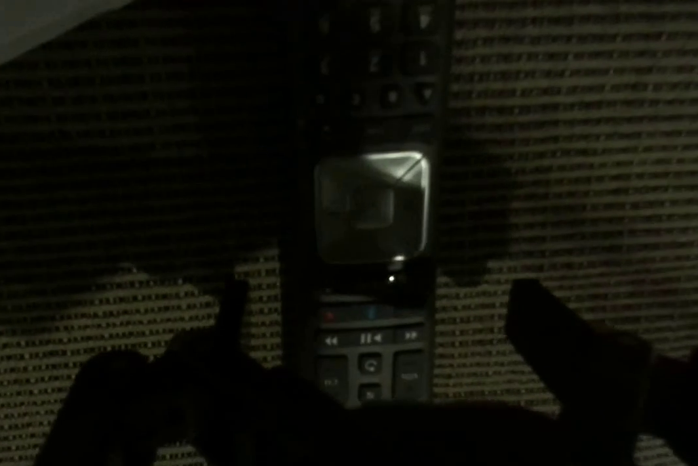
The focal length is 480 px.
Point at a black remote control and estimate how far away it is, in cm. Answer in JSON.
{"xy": [373, 44], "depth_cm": 12.6}
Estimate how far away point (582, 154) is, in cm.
16.5
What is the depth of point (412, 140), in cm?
13.5
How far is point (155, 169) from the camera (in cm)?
15.1
